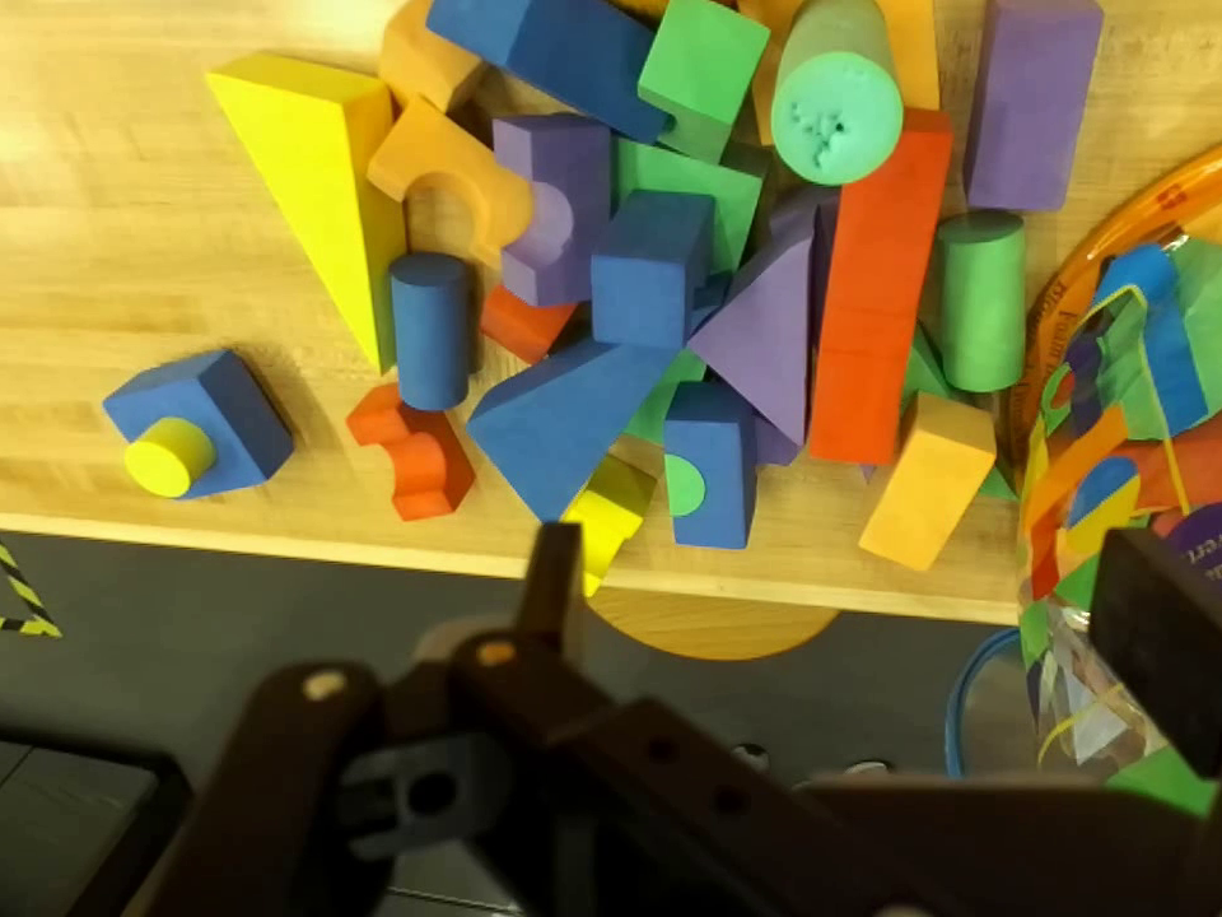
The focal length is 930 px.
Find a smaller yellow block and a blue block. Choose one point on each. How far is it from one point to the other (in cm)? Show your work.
Smaller yellow block: at (168, 454), depth ≈ 52.7 cm
Blue block: at (203, 390), depth ≈ 52.6 cm
Gap in the image plane ≈ 4.1 cm
Depth gap = 52.7 - 52.6 = 0.1 cm
Straight-line distance = √(gap in the image plane² + depth gap²) = √(4.1² + 0.1²) = 4.1 cm
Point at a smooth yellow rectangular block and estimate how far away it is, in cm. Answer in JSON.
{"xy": [920, 61], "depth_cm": 36.3}
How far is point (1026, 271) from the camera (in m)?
0.431
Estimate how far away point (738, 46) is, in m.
0.363
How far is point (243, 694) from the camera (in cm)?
248.0
